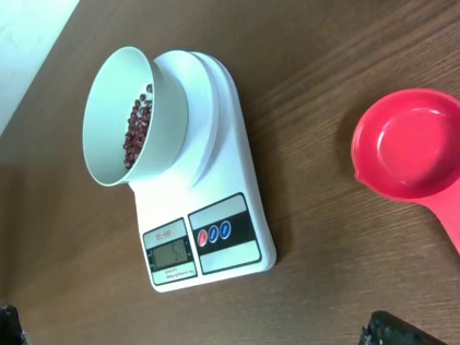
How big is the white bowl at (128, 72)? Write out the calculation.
Real size ≈ 10.9 cm
Edges: (131, 181), (139, 50)
Size in pixels = √((139 - 131)² + (181 - 50)²) = 131 px
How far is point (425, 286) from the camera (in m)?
0.20
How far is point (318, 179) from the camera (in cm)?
25.6
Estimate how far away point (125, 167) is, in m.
0.35
